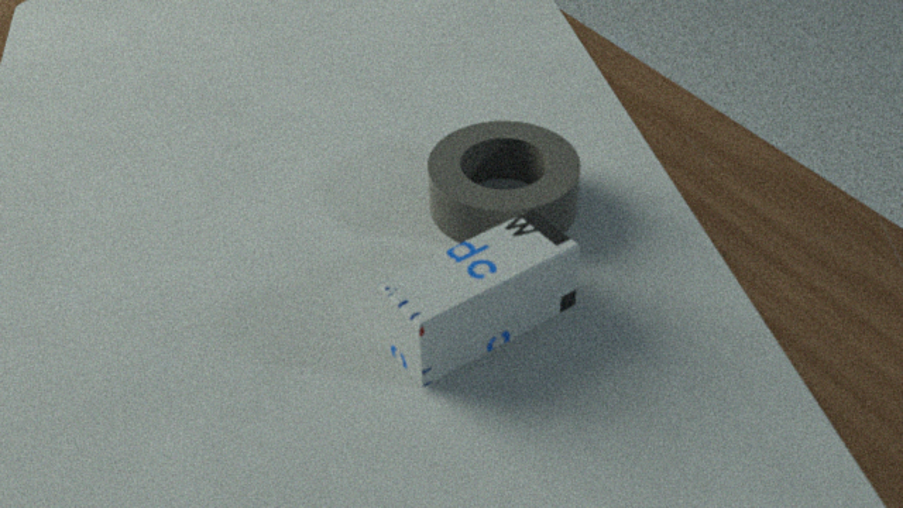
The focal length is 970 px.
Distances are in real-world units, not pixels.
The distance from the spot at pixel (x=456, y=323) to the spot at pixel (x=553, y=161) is 9.1 cm.
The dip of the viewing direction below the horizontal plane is 41 degrees.
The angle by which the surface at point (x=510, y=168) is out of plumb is 0 degrees.
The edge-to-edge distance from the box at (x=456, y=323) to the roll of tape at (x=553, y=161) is 1.0 cm.
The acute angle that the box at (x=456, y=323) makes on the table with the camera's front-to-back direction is 56 degrees.
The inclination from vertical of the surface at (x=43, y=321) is 90 degrees.
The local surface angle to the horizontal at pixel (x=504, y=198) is 0 degrees.
